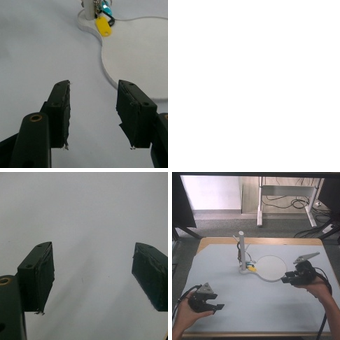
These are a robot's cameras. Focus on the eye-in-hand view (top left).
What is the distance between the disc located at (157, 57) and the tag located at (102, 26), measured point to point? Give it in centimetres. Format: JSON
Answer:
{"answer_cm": 11.6}
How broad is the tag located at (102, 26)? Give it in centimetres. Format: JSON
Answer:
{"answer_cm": 2.3}
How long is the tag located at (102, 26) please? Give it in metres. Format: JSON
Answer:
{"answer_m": 0.041}
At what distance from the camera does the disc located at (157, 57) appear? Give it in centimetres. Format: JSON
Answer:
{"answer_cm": 25.6}
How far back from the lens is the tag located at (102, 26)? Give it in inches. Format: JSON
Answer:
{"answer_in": 11.5}
